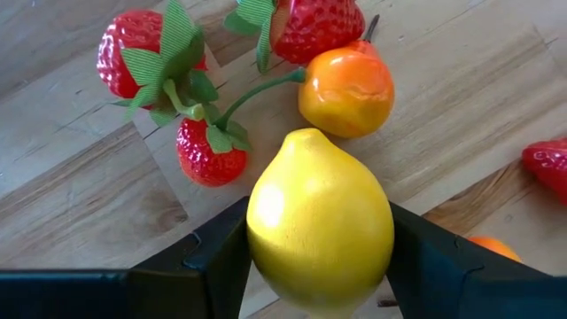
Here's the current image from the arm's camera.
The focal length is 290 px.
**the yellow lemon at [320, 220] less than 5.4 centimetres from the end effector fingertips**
Yes

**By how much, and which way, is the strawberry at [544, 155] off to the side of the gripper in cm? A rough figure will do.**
8 centimetres right

